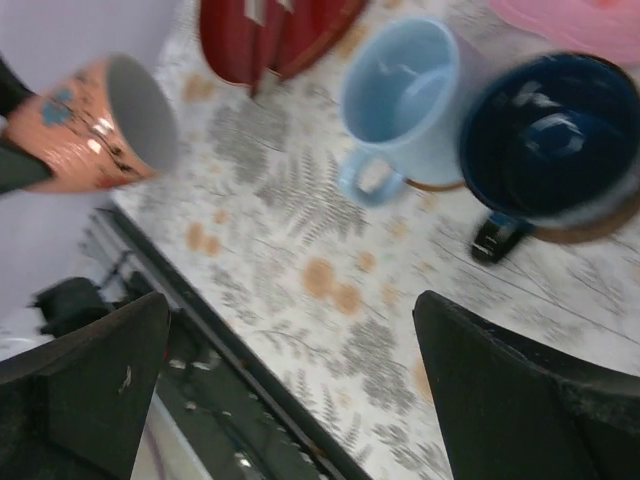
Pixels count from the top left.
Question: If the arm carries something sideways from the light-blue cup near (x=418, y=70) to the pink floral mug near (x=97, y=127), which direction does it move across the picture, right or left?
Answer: left

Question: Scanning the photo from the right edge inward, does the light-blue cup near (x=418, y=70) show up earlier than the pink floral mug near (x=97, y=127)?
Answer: yes

